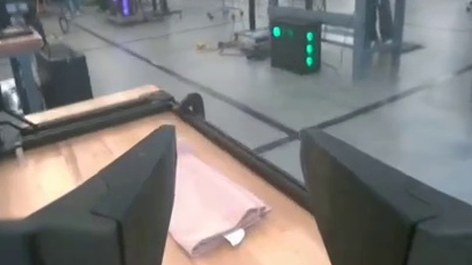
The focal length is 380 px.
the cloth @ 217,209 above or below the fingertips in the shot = Below
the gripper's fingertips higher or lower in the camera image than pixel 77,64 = Lower
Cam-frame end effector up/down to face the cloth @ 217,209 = Down
